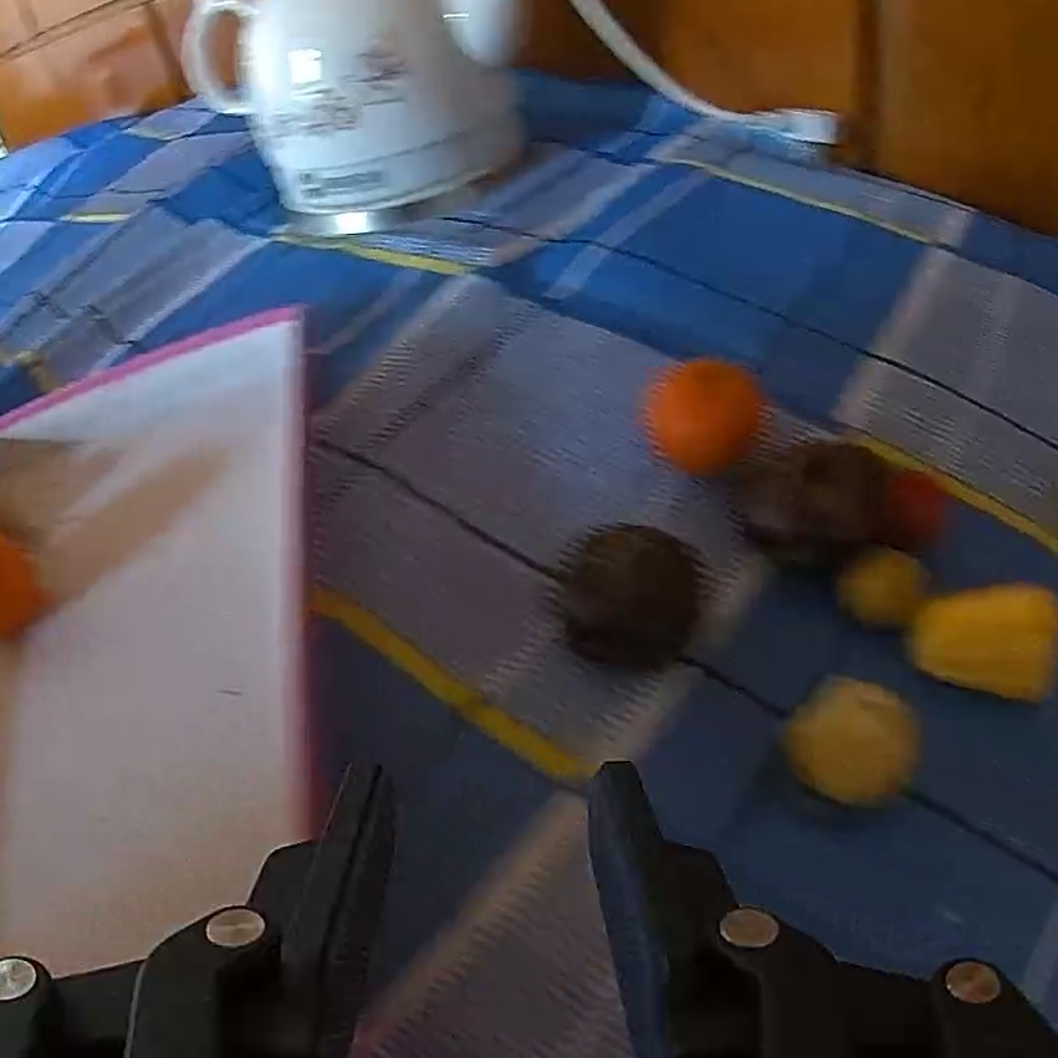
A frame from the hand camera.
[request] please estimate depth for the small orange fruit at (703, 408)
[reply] 0.226 metres.
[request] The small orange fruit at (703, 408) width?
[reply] 0.037 metres.
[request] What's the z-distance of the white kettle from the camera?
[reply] 0.312 metres.
